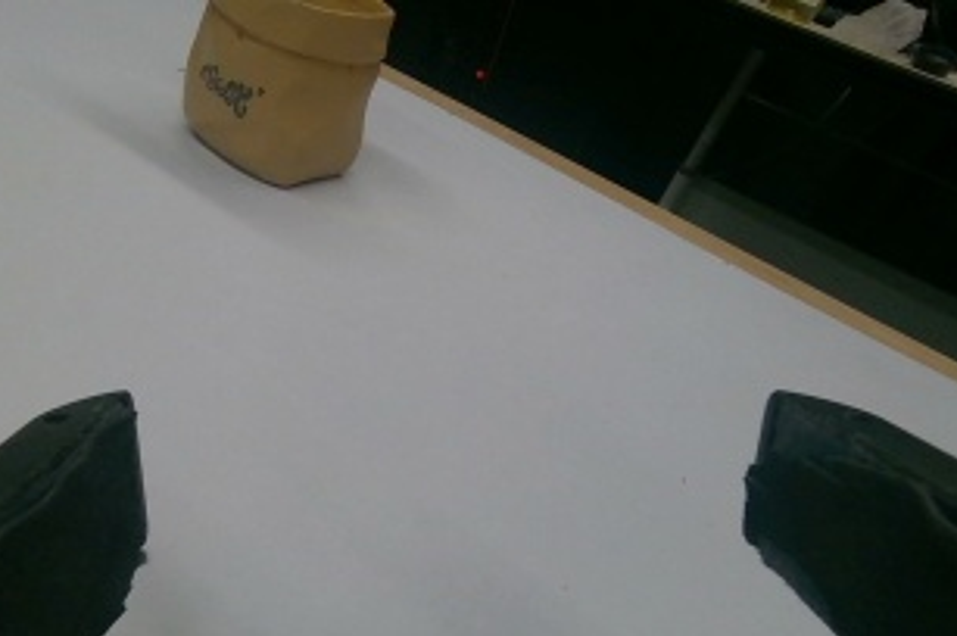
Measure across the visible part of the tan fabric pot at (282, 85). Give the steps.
Real size ≈ 8.3 cm
Edges: (185, 93), (369, 93)
Size in pixels = 369 - 185 = 184 px
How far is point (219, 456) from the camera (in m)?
0.179
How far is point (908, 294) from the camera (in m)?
1.434
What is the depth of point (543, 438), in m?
0.223
